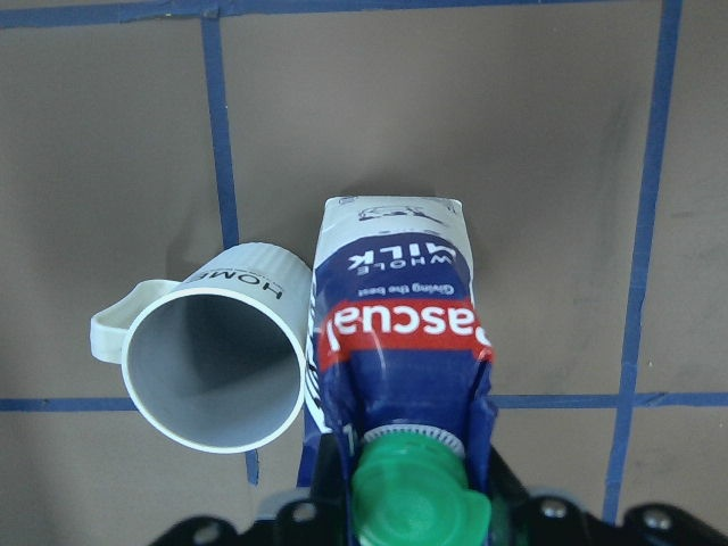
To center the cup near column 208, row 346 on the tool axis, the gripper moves 10.7 cm to the left and 0.1 cm up.
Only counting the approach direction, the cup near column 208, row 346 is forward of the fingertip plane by 15.5 cm.
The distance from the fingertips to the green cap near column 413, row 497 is 3.4 cm.
